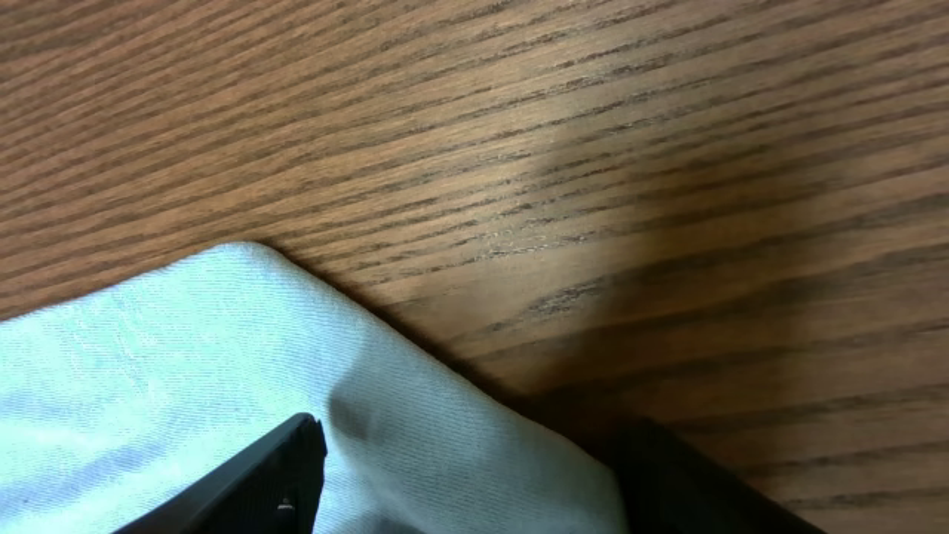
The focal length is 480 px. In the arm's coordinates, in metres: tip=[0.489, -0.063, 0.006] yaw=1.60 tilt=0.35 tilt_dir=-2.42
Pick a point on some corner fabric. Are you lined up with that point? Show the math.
Corner fabric: at (166, 365)
Where the gripper would land: (469, 441)
Gap right in the picture ≈ -0.082 m
Gap up in the picture ≈ 0.004 m
Picture right, in the arm's axes = (cos(yaw), sin(yaw)) = (cos(1.60), sin(1.60)) = (-0.029, 1.000)
Picture up, in the arm's axes = (-sin(yaw), cos(yaw)) = (-1.000, -0.029)
Move = gap right × picture right + gap up × picture up = -0.082 × (-0.029, 1.000) + 0.004 × (-1.000, -0.029) = (-0.002, -0.082) m
Target = tip + move = (0.489, -0.063) + (-0.002, -0.082) = (0.487, -0.145) m
Length of the move = √((-0.002)² + (-0.082)²) = 0.082 m
Lined up (within 0.02 m)? 0.082 ≥ 0.02, so no
